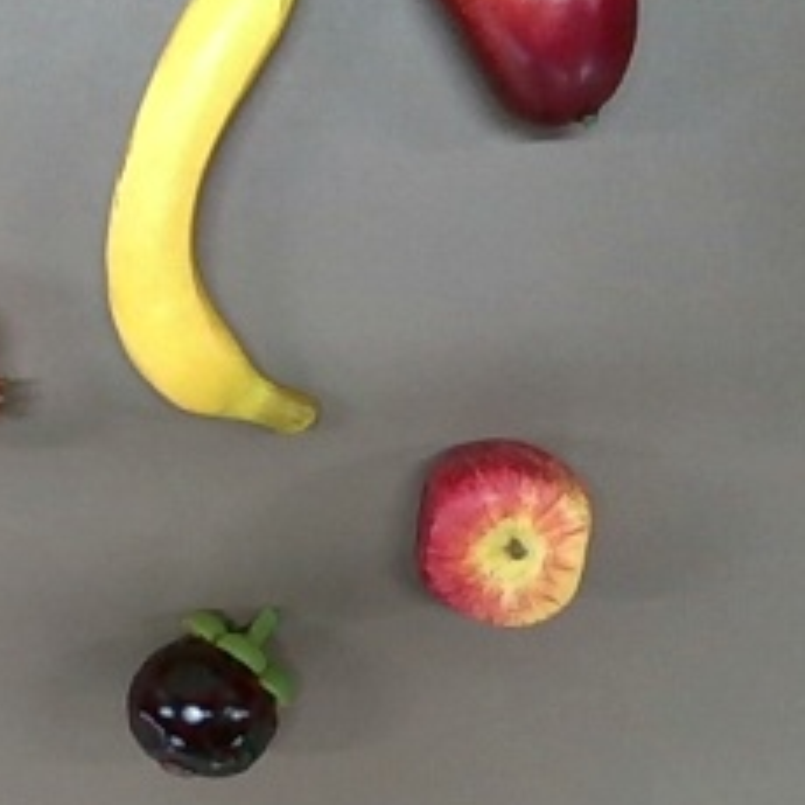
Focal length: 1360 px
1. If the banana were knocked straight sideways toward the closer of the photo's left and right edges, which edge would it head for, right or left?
left
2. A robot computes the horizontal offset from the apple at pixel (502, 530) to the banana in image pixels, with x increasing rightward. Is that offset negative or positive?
negative
